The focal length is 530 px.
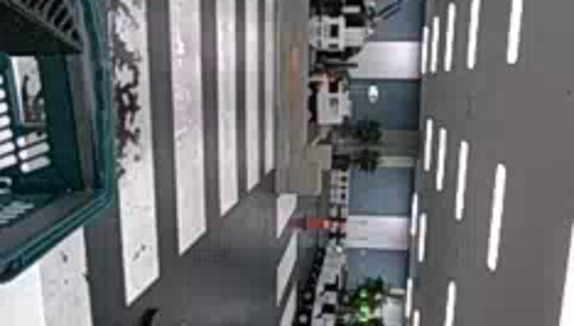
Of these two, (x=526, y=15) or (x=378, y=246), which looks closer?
(x=526, y=15)

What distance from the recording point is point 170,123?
298.1 cm

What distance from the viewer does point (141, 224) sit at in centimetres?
260.2

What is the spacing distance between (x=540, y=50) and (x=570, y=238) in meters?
1.93

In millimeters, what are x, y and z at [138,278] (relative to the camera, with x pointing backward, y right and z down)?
(-2588, -736, 573)

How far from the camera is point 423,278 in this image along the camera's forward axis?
440.91 inches

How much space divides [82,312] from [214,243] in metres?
1.91

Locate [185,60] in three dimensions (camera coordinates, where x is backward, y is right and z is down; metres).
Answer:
(-3.208, -0.606, -0.606)

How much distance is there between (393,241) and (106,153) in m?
13.60

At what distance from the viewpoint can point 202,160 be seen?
357.2cm

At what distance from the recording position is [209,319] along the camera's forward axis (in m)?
3.84

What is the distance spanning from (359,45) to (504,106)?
154.37 inches

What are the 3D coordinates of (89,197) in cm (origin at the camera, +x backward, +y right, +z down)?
(-35.3, -13.2, 2.3)

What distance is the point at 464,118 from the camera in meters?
8.31

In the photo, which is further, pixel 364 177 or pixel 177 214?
pixel 364 177

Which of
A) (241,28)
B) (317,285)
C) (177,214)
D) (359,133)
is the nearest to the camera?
(177,214)

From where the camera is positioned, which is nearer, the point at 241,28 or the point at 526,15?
the point at 241,28

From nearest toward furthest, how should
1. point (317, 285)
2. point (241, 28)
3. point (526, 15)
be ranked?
point (241, 28), point (526, 15), point (317, 285)

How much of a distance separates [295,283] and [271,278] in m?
2.46

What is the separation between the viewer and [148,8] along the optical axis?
2.66 m

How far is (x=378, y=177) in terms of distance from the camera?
13.61 m

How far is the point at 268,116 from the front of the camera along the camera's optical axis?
5886 mm

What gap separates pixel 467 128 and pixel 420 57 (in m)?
5.29
